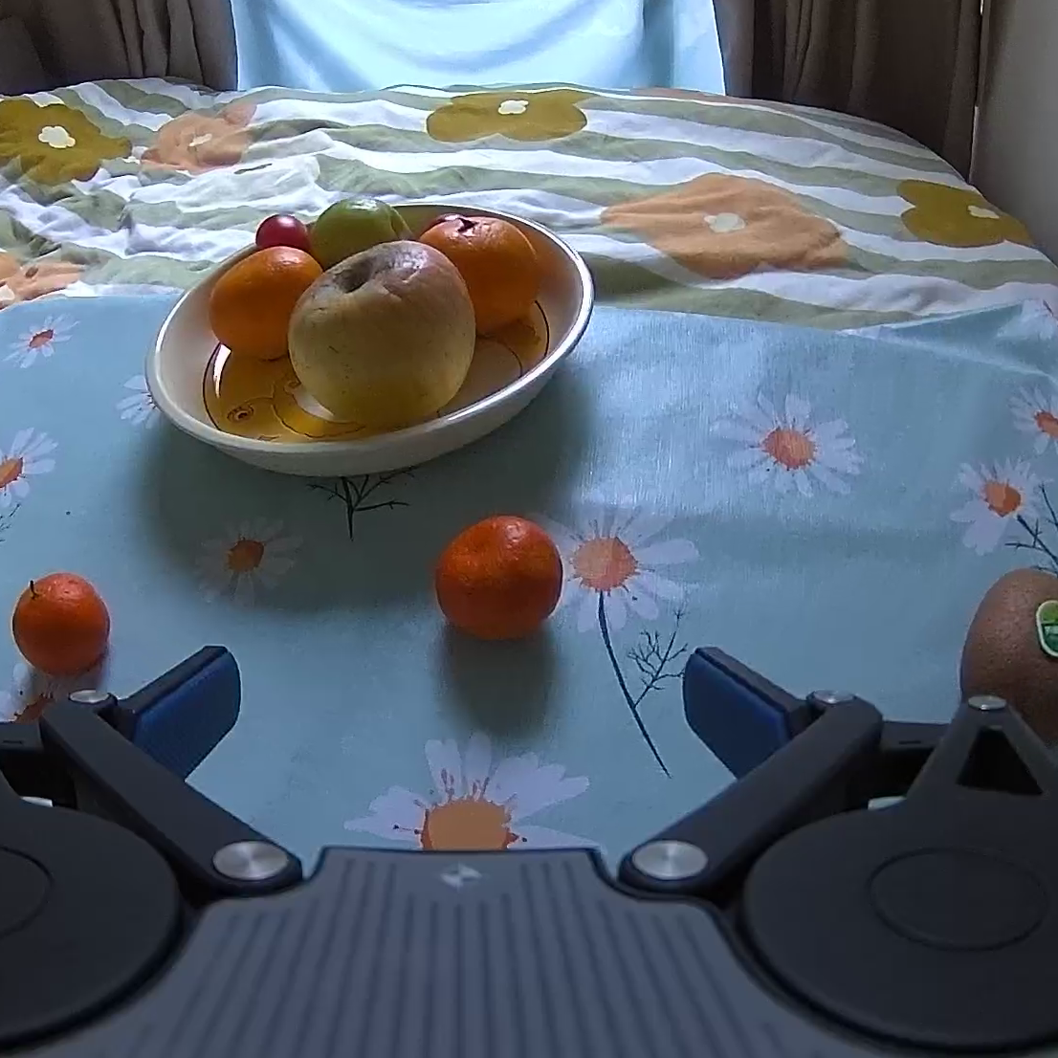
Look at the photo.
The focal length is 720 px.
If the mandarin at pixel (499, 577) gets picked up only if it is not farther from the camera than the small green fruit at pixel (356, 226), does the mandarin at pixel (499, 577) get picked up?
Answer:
yes
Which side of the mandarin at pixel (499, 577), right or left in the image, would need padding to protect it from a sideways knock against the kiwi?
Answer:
right
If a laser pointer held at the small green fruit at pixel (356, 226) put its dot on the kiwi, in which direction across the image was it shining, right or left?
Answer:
right
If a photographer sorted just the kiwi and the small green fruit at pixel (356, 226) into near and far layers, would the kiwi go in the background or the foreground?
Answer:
the foreground
